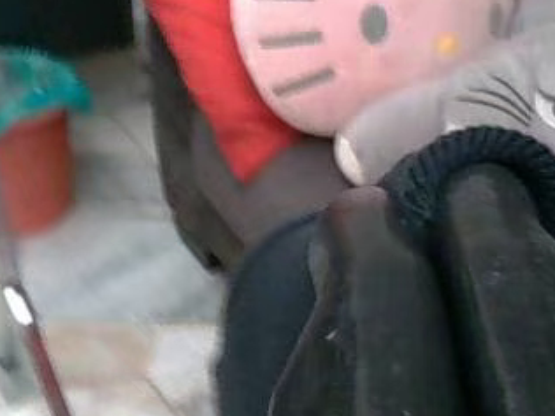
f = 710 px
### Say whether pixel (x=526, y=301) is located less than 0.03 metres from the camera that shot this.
No

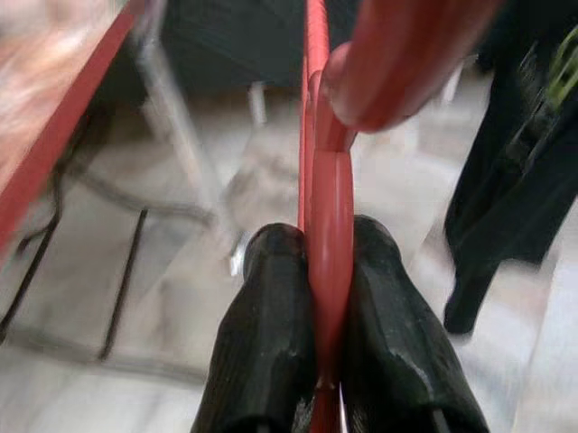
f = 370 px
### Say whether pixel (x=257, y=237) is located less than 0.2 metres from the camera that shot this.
Yes

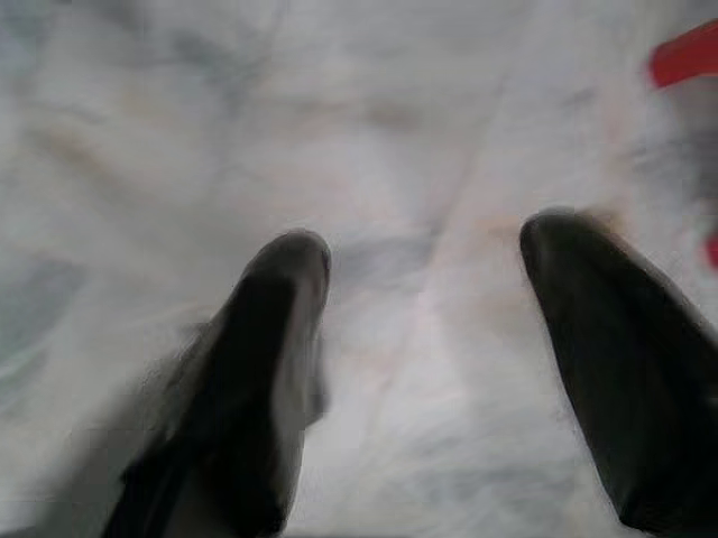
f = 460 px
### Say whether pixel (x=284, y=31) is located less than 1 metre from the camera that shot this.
Yes

